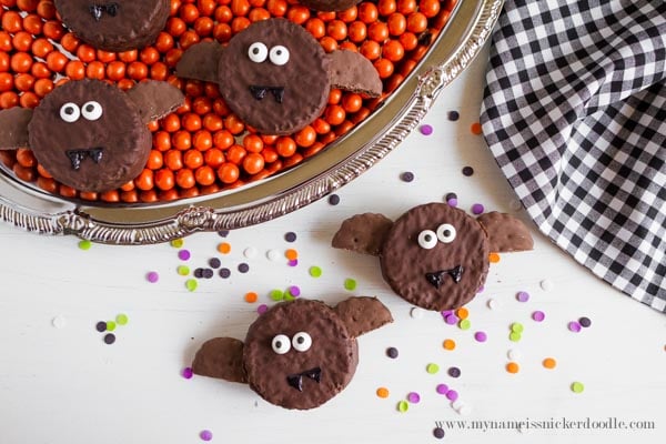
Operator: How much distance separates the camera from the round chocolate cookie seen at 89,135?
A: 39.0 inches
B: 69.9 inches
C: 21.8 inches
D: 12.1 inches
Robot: C: 21.8 inches
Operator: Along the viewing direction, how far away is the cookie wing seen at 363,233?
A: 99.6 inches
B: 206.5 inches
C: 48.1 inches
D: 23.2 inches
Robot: D: 23.2 inches
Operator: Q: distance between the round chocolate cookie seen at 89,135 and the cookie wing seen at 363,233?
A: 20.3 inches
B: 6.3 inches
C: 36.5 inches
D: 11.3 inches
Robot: B: 6.3 inches
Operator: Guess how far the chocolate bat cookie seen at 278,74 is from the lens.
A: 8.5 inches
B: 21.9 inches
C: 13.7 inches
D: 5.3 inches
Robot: B: 21.9 inches
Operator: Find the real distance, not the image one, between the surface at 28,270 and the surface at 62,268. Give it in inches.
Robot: 0.8 inches
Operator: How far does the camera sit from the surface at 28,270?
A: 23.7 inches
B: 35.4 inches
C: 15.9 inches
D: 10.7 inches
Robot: A: 23.7 inches
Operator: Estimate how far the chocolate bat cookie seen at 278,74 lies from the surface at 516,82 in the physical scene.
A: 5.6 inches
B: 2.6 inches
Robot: A: 5.6 inches
